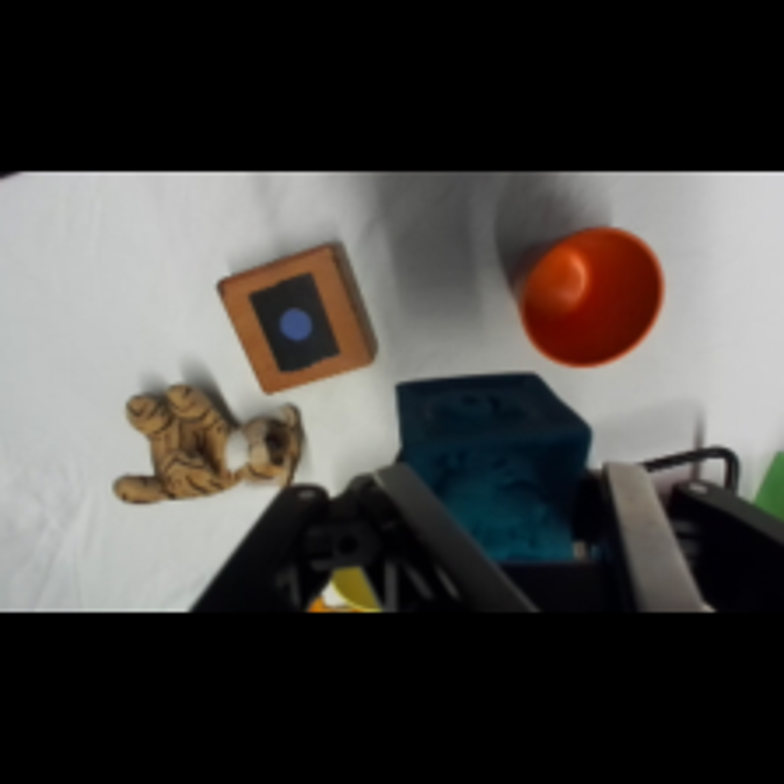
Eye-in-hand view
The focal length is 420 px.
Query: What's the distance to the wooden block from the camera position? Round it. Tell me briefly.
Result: Roughly 29 cm from the viewpoint.
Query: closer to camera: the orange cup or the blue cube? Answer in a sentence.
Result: The blue cube is closer.
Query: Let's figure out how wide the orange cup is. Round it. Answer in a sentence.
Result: That'd be about 9 cm.
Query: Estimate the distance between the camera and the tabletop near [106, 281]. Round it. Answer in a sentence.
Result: The depth is 33 cm.
